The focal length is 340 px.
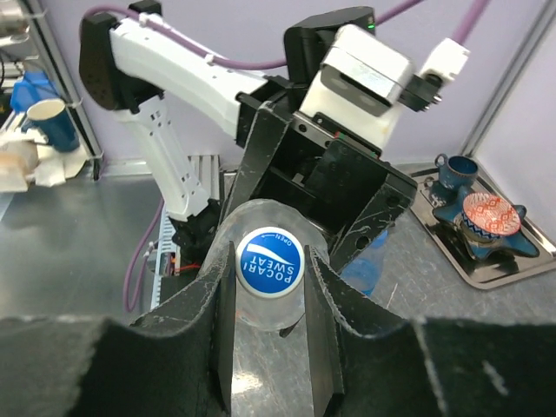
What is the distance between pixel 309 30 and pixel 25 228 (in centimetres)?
74.5

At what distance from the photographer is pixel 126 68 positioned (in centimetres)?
39.3

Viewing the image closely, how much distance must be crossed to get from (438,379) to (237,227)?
6.07 inches

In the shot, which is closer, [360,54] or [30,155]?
[360,54]

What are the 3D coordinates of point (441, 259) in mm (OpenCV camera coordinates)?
(349, 106, 713)

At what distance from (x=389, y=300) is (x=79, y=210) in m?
0.684

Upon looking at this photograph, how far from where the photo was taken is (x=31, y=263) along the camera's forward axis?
65.6 centimetres

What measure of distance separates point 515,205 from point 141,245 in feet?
2.731

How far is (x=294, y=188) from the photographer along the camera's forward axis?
237mm

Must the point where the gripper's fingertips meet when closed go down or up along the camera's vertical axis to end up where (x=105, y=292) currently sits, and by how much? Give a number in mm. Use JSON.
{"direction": "down", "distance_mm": 133}

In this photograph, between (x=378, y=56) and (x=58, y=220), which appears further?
(x=58, y=220)

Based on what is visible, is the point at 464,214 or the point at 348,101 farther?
the point at 464,214

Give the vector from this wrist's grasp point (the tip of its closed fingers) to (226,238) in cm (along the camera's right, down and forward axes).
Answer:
(-2.5, -0.5, 3.4)

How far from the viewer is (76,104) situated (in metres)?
0.714

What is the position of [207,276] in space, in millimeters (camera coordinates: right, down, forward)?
(-22, 22, 108)

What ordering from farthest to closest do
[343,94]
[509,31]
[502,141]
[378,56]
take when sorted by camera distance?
[502,141] → [509,31] → [343,94] → [378,56]

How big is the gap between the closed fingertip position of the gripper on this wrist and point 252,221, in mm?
37

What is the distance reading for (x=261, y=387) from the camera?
51.9 centimetres

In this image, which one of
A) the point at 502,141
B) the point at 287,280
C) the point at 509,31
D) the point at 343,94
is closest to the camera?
the point at 287,280

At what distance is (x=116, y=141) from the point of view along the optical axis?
32.35 inches

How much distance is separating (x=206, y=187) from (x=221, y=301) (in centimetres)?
75.2

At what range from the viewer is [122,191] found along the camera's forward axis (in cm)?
79.7

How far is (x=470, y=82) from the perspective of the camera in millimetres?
833

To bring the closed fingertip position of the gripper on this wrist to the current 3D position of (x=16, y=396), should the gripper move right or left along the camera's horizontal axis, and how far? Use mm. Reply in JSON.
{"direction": "left", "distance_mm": 21}

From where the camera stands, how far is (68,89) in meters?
0.682

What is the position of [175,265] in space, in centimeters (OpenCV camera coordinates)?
(-19.9, 11.0, 66.6)

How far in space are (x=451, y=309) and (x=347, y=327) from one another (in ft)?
2.315
